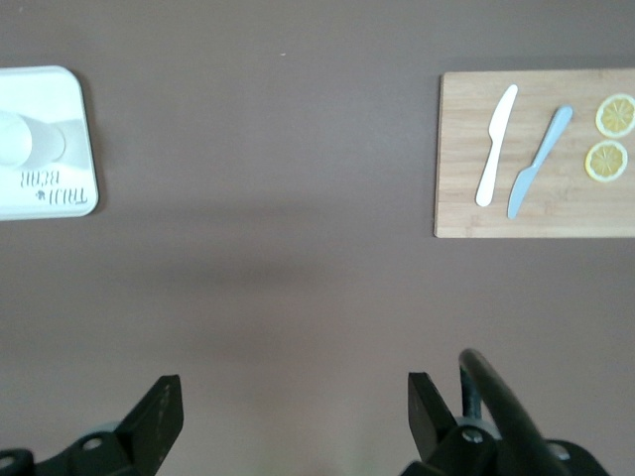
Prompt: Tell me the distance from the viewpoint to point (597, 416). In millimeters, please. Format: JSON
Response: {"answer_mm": 646}

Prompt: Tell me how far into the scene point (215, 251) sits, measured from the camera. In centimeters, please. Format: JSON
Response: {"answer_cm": 61.3}

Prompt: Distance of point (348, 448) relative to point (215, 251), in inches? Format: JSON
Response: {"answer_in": 16.4}

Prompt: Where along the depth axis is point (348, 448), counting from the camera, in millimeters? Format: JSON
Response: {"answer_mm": 674}

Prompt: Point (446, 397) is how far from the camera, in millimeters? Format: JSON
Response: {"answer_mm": 649}

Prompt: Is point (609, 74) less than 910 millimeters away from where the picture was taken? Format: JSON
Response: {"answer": true}

